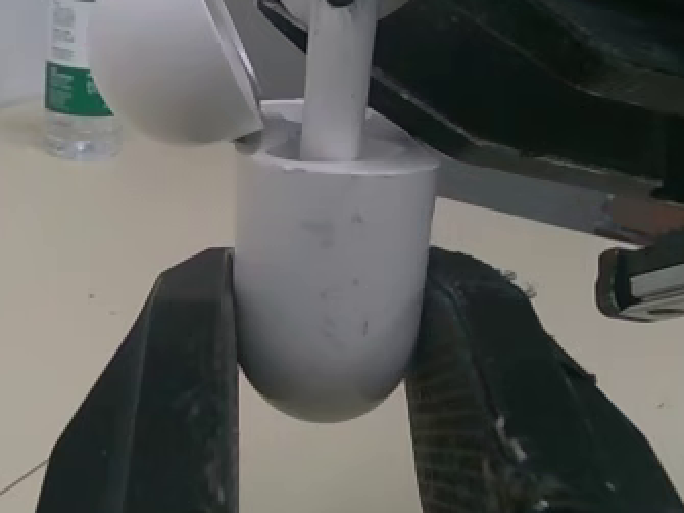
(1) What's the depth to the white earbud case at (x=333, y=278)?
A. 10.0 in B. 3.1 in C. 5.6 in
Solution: B. 3.1 in
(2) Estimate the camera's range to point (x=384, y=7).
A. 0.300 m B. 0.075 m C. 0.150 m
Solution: B. 0.075 m
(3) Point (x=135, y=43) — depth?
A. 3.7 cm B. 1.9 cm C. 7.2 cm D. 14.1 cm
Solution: C. 7.2 cm
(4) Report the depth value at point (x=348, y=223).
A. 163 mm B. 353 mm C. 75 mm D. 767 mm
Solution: C. 75 mm
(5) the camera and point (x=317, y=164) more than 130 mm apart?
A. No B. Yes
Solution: A. No
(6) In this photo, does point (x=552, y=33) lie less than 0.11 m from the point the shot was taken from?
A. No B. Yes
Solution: B. Yes
